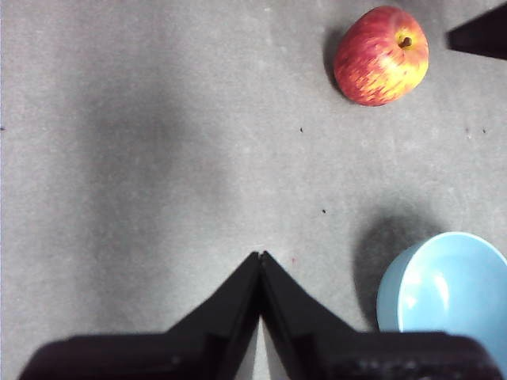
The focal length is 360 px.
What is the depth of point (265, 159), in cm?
29.2
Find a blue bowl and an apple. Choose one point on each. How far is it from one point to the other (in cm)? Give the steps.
Blue bowl: pixel (446, 284), depth ≈ 32.0 cm
Apple: pixel (381, 58), depth ≈ 27.7 cm
Offset across the image ≈ 19.8 cm
Depth offset = 32.0 - 27.7 = 4.3 cm
Total distance = √(offset across the image² + depth offset²) = √(19.8² + 4.3²) = 20.3 cm
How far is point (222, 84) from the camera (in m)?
0.294
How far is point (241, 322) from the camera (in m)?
0.086
